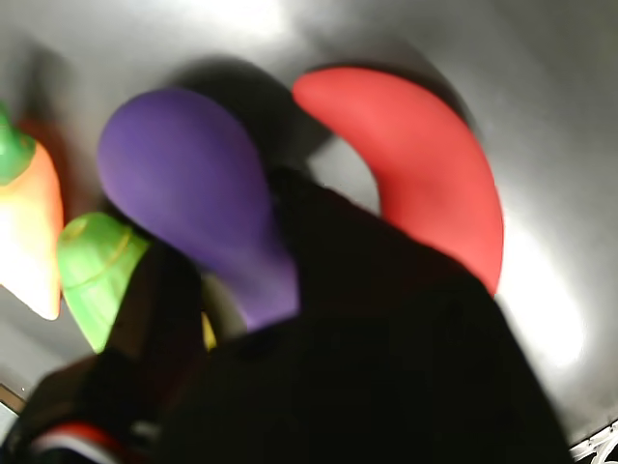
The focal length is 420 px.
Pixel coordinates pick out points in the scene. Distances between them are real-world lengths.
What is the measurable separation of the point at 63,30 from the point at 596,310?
0.810 feet

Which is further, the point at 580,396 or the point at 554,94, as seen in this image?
the point at 580,396

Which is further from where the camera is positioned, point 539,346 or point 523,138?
point 539,346

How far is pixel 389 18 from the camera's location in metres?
0.09

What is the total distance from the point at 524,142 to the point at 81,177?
0.15 meters

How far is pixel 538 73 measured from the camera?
95 mm

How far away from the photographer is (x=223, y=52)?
10.2 centimetres

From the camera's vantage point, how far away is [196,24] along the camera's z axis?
0.10 m

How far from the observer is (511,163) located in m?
0.12

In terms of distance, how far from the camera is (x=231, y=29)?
0.319 ft

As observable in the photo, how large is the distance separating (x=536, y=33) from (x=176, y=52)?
0.10m

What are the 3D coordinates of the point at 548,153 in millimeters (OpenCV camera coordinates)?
(80, -26, 111)

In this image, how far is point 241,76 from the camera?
0.347 feet

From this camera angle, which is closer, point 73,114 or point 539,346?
point 73,114

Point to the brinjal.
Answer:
[182,179]

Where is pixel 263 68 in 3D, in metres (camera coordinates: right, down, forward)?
(-0.010, -0.044, 0.104)

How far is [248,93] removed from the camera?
109 millimetres

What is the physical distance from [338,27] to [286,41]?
0.01 metres
